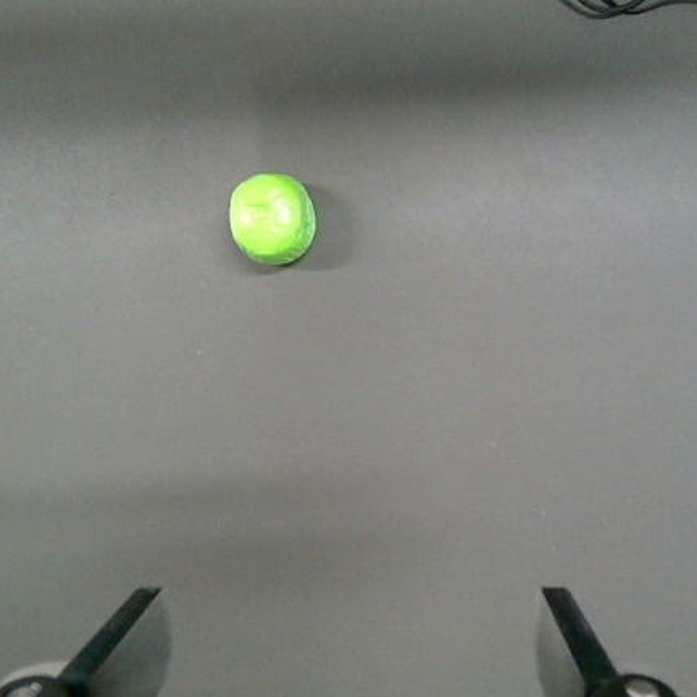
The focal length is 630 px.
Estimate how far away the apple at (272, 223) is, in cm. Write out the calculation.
Physical size ≈ 7.4 cm
Endpoints: (272, 173), (272, 265)
Size in pixels = 265 − 173 = 92 px
Distance from the camera = focal length × physical size / size in pixels = 630 × 7.4 / 92 = 50.7 cm
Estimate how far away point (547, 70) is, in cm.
54.5
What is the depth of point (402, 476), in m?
0.608
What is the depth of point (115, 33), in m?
0.551
